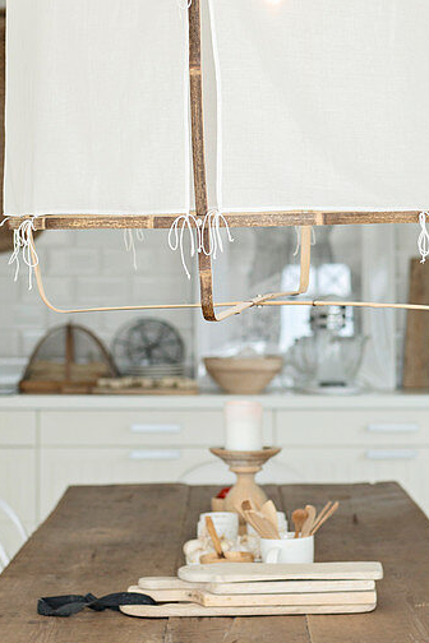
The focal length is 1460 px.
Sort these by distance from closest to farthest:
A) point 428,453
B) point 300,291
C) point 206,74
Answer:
point 300,291 → point 206,74 → point 428,453

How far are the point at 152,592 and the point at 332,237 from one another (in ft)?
11.3

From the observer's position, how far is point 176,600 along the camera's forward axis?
2.41 metres

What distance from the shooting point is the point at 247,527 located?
283cm

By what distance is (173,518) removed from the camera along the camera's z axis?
129 inches

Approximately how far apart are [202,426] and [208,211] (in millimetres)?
3396

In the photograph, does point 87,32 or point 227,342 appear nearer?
point 87,32

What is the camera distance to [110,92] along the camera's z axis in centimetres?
189

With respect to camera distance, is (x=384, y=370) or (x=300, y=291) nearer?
(x=300, y=291)

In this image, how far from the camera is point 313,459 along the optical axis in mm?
5227

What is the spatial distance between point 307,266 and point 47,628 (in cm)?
74

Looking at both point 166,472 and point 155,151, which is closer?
point 155,151

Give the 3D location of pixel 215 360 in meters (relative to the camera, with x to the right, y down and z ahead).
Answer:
(0.00, 0.12, 4.65)

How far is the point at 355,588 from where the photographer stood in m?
2.38

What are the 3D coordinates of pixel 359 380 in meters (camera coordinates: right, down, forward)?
(0.56, 0.23, 5.63)

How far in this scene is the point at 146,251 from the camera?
5761mm

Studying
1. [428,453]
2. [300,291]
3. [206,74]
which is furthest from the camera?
[428,453]

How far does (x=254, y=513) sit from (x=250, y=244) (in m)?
3.14

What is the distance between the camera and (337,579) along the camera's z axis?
2.40 m

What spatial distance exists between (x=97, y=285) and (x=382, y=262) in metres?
1.14

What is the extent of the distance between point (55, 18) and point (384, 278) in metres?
3.89

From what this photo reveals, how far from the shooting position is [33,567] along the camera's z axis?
2.77 m

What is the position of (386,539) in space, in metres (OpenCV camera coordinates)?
(0.36, 0.45, 3.03)
